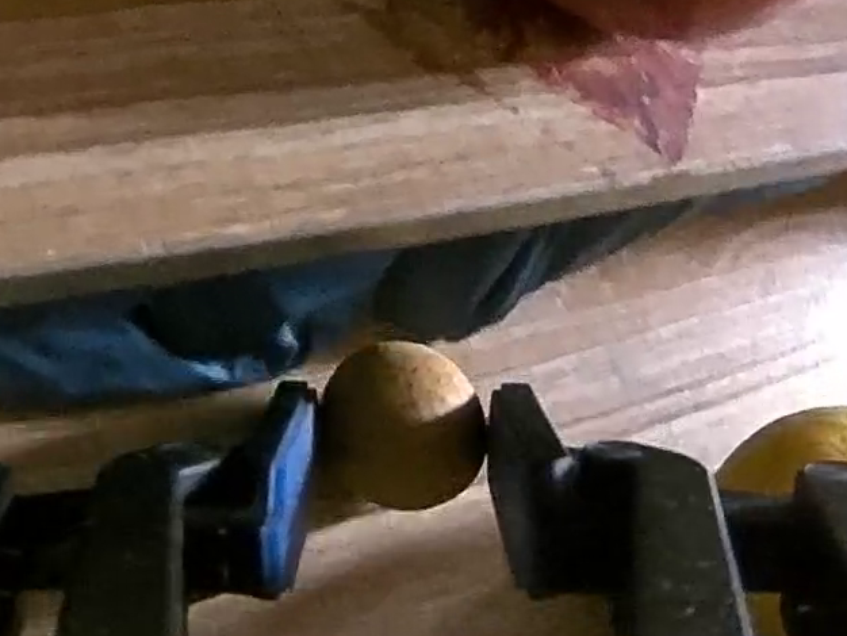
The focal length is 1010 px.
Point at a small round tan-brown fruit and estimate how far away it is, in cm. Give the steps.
Pixel: (397, 409)
Edge pixels: (402, 343), (402, 509)
Size in pixels = 509 - 343 = 166 px
True size: about 2.4 cm
Distance = focal length * true size / size in pixels = 1010 * 2.4 / 166 = 14.6 cm
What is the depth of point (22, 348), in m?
0.132
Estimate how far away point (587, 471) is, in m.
0.104
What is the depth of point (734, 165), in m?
0.138
